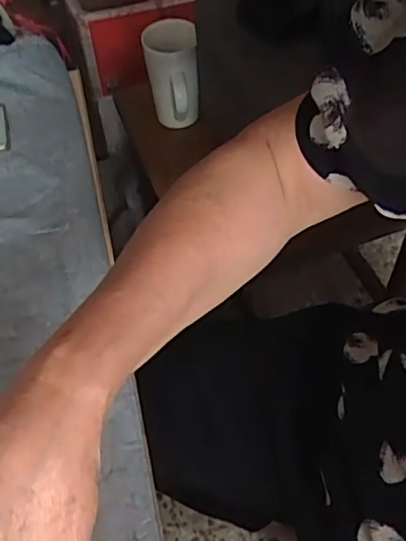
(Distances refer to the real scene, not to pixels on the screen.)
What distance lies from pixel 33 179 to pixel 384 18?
401 millimetres

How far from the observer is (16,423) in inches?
8.58

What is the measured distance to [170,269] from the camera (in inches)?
11.13

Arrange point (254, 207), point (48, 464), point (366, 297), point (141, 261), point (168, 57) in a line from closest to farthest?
1. point (48, 464)
2. point (141, 261)
3. point (254, 207)
4. point (168, 57)
5. point (366, 297)

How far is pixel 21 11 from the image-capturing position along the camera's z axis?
1057 millimetres

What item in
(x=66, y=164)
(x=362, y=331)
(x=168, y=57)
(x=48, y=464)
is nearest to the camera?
(x=48, y=464)

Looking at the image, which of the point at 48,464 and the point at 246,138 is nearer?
the point at 48,464

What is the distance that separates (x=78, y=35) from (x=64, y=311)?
864 millimetres

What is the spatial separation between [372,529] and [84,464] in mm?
249

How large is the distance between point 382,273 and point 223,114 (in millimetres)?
722

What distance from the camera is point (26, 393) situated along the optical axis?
0.23 metres

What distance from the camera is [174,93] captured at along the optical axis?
0.84m

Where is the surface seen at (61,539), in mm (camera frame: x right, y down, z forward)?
(-53, 100, 215)

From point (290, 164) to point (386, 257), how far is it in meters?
1.01

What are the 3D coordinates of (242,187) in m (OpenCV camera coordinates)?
(0.023, -0.048, 0.329)

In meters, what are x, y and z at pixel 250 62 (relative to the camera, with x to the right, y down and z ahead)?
(0.057, -0.248, 0.671)

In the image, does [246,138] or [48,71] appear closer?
[246,138]

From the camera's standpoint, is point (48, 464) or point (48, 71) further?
point (48, 71)

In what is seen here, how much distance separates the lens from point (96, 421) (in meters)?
0.23

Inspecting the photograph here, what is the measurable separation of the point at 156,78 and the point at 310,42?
0.846ft

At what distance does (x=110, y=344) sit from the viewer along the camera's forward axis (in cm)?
24.2

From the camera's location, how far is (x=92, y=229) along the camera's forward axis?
538 mm

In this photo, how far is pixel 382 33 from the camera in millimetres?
301
